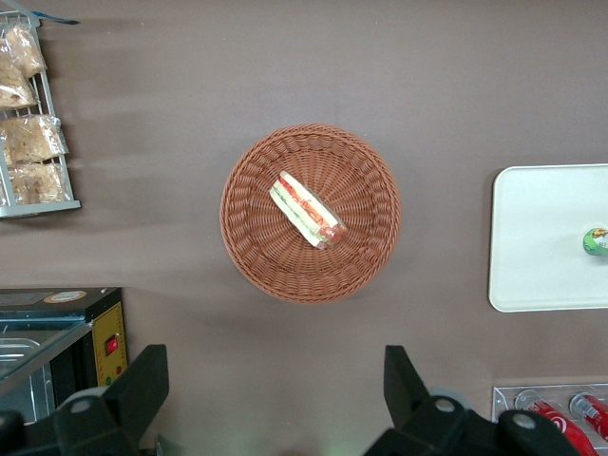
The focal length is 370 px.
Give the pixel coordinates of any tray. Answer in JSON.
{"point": [537, 238]}
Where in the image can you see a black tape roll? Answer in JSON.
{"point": null}
